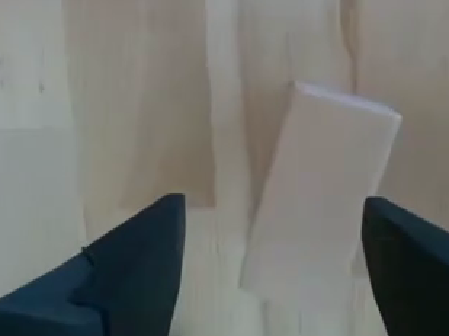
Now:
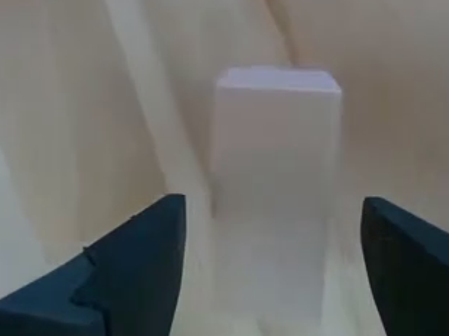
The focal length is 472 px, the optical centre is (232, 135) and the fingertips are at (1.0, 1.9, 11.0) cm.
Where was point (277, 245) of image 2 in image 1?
[314, 240]
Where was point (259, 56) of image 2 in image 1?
[324, 76]
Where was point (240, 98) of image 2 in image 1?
[315, 106]
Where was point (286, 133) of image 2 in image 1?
[347, 145]
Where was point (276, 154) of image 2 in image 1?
[334, 162]
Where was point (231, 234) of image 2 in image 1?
[269, 228]
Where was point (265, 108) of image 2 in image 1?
[334, 119]
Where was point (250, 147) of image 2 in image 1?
[314, 151]
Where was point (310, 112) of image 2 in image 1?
[367, 131]
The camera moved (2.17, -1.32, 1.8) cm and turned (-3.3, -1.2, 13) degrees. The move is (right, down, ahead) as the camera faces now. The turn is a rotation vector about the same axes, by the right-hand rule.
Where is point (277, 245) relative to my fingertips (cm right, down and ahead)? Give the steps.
Same point in image 1: (314, 240)
Lens distortion: small
Corrected for the turn = (314, 240) rotated by (3.3, 1.2, -13) degrees = (342, 190)
Shift in x = 342 − 277 = 65 px
Pixels from centre = 342 − 232 = 110 px
Depth = (focal length × move right − pixels from centre × move ahead) / shift = (472 × 2.17 − 110 × 1.8) / 65 = (1024.24 − 198) / 65 = 826.24 / 65 = 12.7 cm
Right of the camera = (x − centre x) × depth / focal length = (277 − 232) × 12.7 / 472 = 1.2 cm
Down from the camera = (y − centre y) × depth / focal length = (245 − 135) × 12.7 / 472 = 3.0 cm
Offset = (right, down, depth) − fingertips = (1.2, 3.0, 12.7) − (1.0, 1.9, 11.0) = (0.2, 1.1, 1.7) cm
Between the fingers? maybe
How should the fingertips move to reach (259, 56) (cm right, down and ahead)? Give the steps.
Same point in image 1: (324, 76)
Lens distortion: small
Corrected for the turn = (324, 76) rotated by (3.3, 1.2, -13) degrees = (316, 27)
Shift in x = 316 − 259 = 57 px
Pixels from centre = 316 − 232 = 84 px
Depth = (focal length × move right − pixels from centre × move ahead) / shift = (472 × 2.17 − 84 × 1.8) / 57 = (1024.24 − 151.2) / 57 = 873.04 / 57 = 15.3 cm
Right of the camera = (x − centre x) × depth / focal length = (259 − 232) × 15.3 / 472 = 0.9 cm
Down from the camera = (y − centre y) × depth / focal length = (56 − 135) × 15.3 / 472 = -2.6 cm
Offset = (right, down, depth) − fingertips = (0.9, -2.6, 15.3) − (1.0, 1.9, 11.0) = (-0.1, -4.5, 4.3) cm
Between the fingers? no
